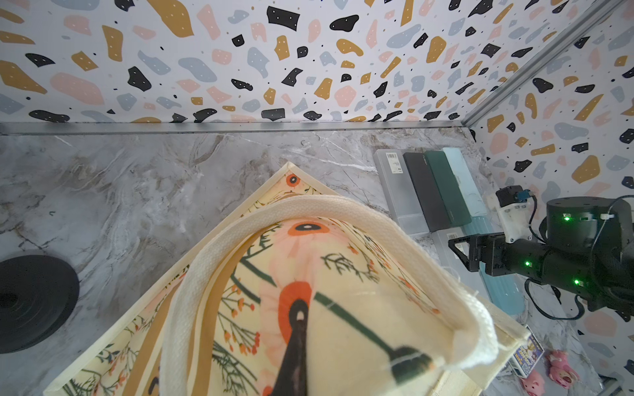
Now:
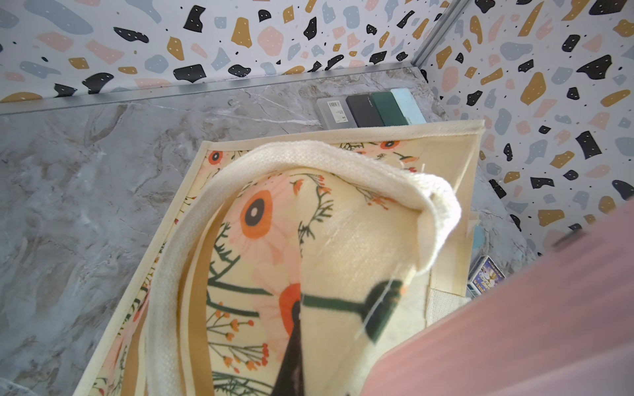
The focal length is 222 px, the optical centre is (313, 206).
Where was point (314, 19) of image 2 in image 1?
[385, 83]
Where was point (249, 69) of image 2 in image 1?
[320, 115]
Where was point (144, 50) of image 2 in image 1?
[246, 96]
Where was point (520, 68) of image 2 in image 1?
[574, 148]
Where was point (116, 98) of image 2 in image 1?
[213, 128]
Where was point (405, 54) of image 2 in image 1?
[457, 115]
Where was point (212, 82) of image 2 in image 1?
[288, 122]
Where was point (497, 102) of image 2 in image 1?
[547, 174]
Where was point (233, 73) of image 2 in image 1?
[306, 117]
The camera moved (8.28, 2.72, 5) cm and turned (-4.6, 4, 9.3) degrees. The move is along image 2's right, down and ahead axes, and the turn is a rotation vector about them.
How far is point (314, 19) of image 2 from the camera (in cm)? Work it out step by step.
Match in image 1: (385, 83)
Lens distortion: small, but non-square pixels can throw off triangulation
Depth by eye ≈ 46.1 cm
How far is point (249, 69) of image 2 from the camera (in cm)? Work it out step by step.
Match in image 1: (320, 115)
Lens distortion: small, but non-square pixels can throw off triangulation
Depth by eye ≈ 49.4 cm
